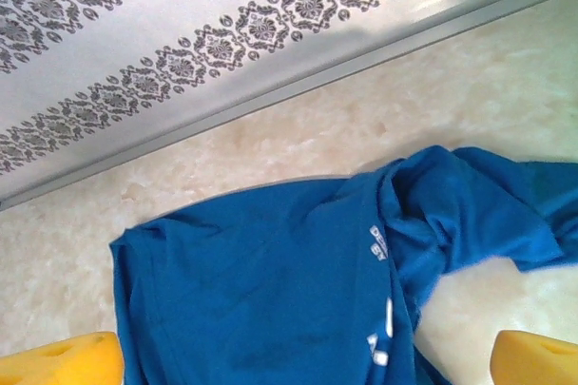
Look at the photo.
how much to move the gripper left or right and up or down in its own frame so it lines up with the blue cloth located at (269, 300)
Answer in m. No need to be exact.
To line the gripper up with the blue cloth located at (269, 300) in its own frame, it should move 0.03 m left and 0.17 m down.

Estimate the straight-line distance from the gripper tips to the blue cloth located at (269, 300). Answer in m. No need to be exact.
The blue cloth located at (269, 300) is 0.29 m away.

